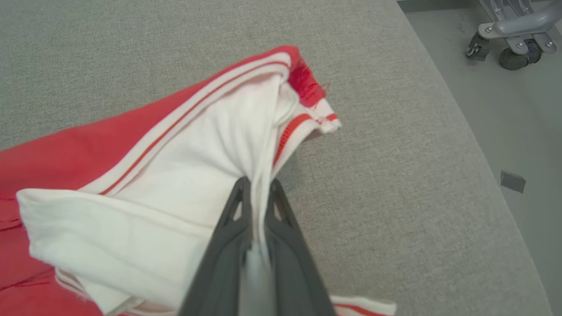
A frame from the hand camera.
### is pixel 108,208 closer than 2 inches to the camera
Answer yes or no.
no

### How far away does pixel 546,96 sit from the point where this was shot? Reply in plain English.
Roughly 26.3 inches.

### distance from camera to pixel 0,195? Reply in plain English.
The camera is 6.4 inches from pixel 0,195.

### Depth estimate for pixel 255,46, please. Reply in plain English.
It's roughly 9.5 inches from the lens.

### Which is at less depth: pixel 185,13 or pixel 320,182? Reply in plain English.
That's pixel 320,182.

